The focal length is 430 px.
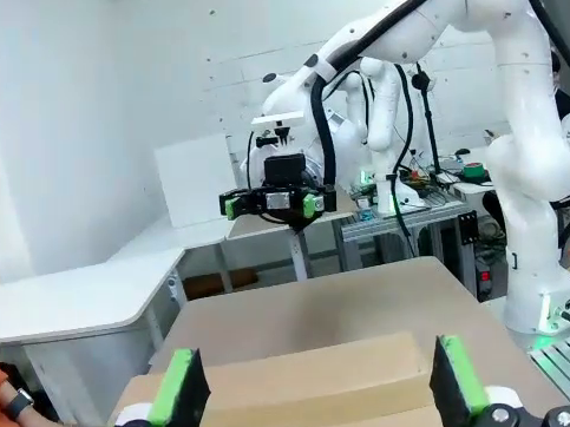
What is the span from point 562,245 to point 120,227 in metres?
2.411

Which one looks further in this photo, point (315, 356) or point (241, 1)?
point (241, 1)

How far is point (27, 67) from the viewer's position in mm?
1746

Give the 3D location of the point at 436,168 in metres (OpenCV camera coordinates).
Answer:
(0.796, -0.241, 2.155)

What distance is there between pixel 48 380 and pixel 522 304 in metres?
1.835

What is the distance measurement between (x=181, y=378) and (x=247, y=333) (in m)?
0.667

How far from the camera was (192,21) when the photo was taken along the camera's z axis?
288.9 centimetres

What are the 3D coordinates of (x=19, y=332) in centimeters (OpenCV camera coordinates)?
(-70.5, 31.2, 95.4)

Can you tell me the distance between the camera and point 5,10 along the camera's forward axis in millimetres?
1542

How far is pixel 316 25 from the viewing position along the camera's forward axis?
2.934 metres

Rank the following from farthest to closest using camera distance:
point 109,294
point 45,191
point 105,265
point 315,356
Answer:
point 45,191
point 105,265
point 109,294
point 315,356

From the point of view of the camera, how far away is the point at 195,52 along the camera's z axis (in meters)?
2.954

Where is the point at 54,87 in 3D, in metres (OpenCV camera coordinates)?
(-1.223, -0.673, 1.986)

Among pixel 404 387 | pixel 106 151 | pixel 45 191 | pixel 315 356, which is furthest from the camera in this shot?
pixel 106 151

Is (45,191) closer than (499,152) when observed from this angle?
No

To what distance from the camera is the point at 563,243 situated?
2.477ft

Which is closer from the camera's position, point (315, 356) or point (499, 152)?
point (315, 356)

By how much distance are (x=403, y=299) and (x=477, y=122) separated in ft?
9.070

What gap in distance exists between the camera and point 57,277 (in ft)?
4.578

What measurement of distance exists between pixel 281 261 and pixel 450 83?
1875 mm

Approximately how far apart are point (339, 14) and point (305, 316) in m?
2.726

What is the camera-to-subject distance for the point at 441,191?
201.2 cm

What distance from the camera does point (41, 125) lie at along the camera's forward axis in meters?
1.849
